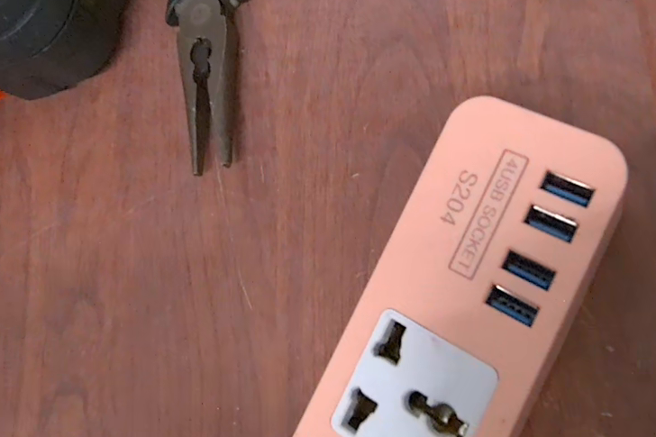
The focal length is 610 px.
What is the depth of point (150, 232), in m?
0.246
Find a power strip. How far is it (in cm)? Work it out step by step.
Pixel: (440, 363)
Edges: (360, 299), (540, 387)
Apparent size = √((540 - 360)² + (387 - 299)²) = 200 px
True size ≈ 5.0 cm
Depth = focal length · true size / apparent size = 610 · 5.0 / 200 = 15.2 cm
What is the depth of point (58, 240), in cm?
26.4
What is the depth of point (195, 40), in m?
0.248
